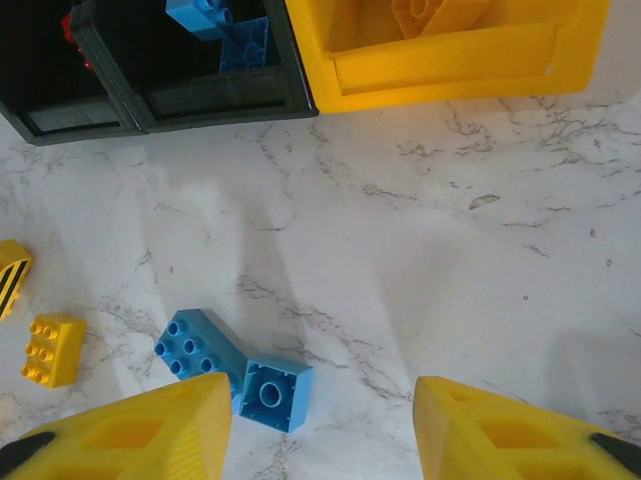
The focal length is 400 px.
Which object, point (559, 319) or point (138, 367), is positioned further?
point (138, 367)

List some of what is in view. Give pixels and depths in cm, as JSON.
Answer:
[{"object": "yellow brick", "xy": [52, 348], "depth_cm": 28.2}, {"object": "paler blue brick", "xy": [268, 392], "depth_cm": 21.1}]

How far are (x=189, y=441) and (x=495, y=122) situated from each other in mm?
195

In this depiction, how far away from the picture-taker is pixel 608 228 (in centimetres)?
17.4

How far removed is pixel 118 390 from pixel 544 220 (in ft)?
0.95

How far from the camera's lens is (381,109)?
0.727ft

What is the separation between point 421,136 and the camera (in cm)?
21.1

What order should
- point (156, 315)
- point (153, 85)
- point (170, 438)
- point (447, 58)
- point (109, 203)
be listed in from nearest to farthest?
point (170, 438), point (447, 58), point (153, 85), point (156, 315), point (109, 203)

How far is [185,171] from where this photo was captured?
0.899 feet

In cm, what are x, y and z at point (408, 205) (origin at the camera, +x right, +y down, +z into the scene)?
(4.7, -2.0, 21.0)

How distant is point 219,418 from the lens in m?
0.09

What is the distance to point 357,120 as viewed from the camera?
0.23 meters

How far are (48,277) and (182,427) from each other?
0.33m

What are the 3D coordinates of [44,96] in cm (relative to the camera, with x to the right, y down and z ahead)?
(-21.1, -11.3, 29.9)

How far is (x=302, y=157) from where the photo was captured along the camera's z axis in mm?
238

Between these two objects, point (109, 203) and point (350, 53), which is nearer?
point (350, 53)

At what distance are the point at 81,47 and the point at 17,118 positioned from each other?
11.0 cm

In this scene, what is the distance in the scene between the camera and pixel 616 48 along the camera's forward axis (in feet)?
0.59
